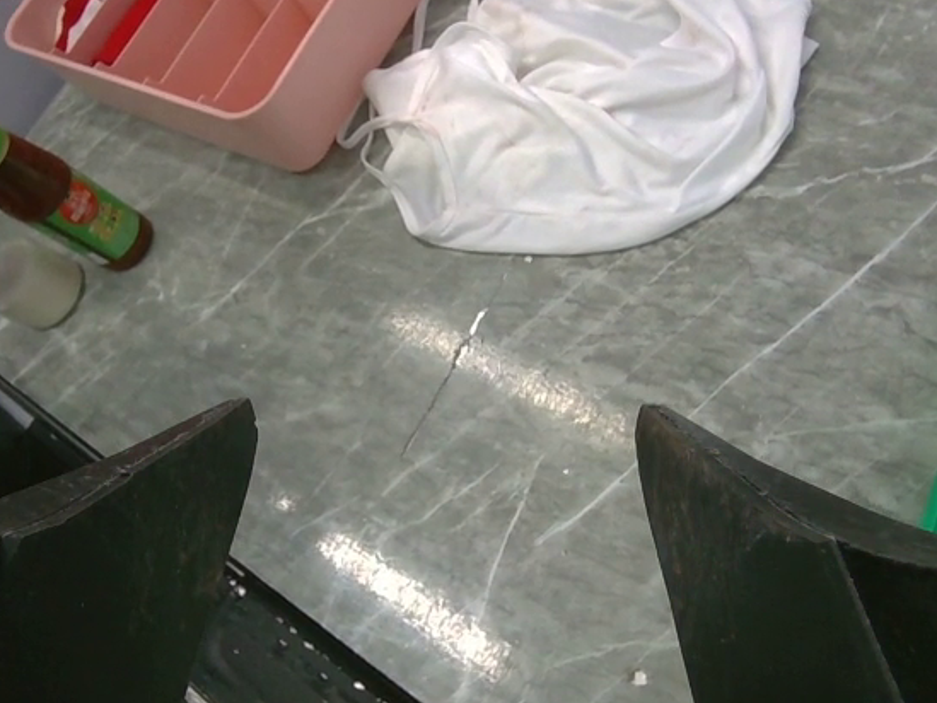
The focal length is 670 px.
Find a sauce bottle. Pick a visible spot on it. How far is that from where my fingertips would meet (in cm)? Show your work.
Where the fingertips would meet: pixel (441, 420), depth ≈ 14.9 cm
Sauce bottle: pixel (17, 176), depth ≈ 43.4 cm
Ahead = object depth − fingertip depth = 43.4 − 14.9 = 28.5 cm
Right of the fingertips ≈ -28.7 cm
Down from the fingertips ≈ -12.3 cm
Total distance = √(ahead² + right² + down²) = √(28.5² + (-28.7)² + (-12.3)²) = 42.3 cm
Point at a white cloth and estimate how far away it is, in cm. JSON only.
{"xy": [601, 101], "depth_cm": 42.7}
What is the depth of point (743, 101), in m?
0.404
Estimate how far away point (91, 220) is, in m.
0.483
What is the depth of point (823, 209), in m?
0.384
